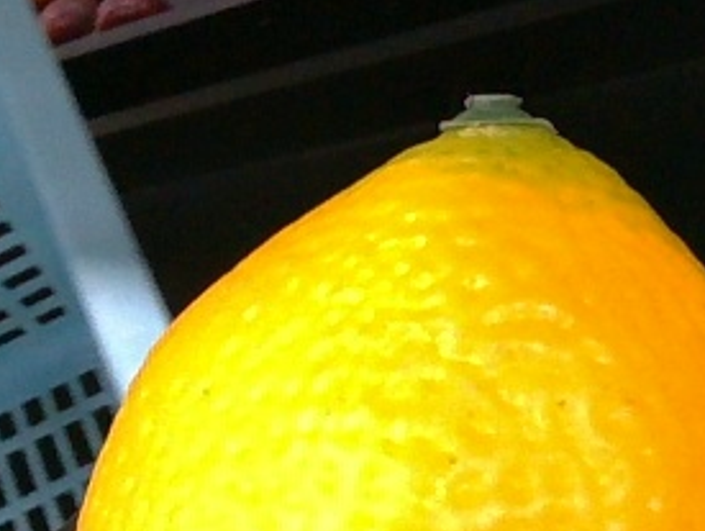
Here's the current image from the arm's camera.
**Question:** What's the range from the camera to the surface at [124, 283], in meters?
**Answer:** 0.247 m

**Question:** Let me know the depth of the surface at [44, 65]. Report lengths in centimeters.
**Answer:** 28.5 cm

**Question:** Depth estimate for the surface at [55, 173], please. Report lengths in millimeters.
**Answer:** 265 mm

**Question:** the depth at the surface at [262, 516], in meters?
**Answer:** 0.064 m

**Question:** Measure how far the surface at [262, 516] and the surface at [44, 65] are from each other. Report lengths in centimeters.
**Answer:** 24.5 cm

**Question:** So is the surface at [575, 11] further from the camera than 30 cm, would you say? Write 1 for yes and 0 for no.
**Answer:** 1

